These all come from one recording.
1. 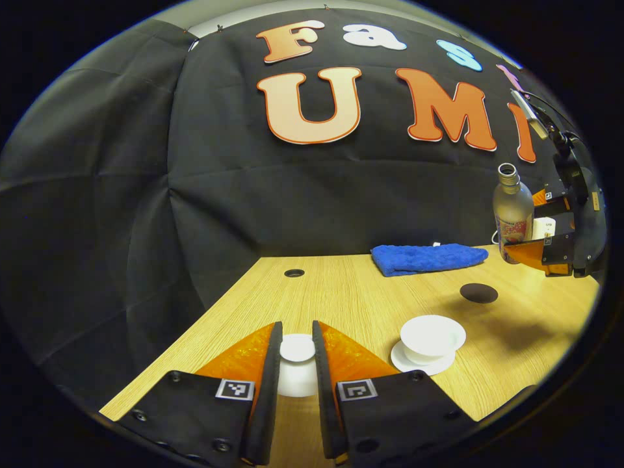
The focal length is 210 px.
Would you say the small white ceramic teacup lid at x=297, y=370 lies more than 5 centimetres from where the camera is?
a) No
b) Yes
b) Yes
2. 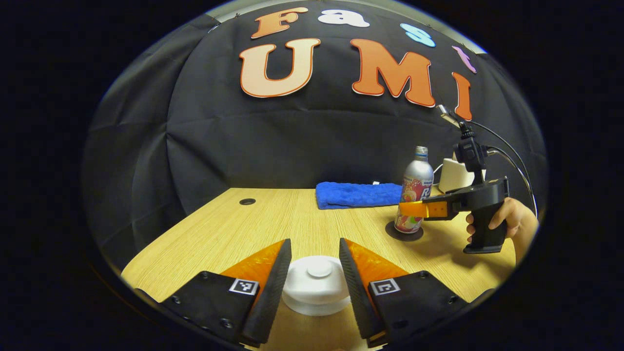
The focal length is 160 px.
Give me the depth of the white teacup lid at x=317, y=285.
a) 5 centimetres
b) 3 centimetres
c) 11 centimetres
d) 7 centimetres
c) 11 centimetres
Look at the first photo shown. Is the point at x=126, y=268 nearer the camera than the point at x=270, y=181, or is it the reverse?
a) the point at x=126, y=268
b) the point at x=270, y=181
a) the point at x=126, y=268
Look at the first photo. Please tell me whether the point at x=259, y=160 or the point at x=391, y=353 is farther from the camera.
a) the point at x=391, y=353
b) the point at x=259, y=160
b) the point at x=259, y=160
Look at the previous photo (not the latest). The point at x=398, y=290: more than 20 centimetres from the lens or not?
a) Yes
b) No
a) Yes
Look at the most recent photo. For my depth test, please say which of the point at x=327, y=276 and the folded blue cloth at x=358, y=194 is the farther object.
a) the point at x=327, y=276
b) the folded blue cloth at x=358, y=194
b) the folded blue cloth at x=358, y=194
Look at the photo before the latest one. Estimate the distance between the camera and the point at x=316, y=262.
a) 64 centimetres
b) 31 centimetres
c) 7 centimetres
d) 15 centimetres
a) 64 centimetres
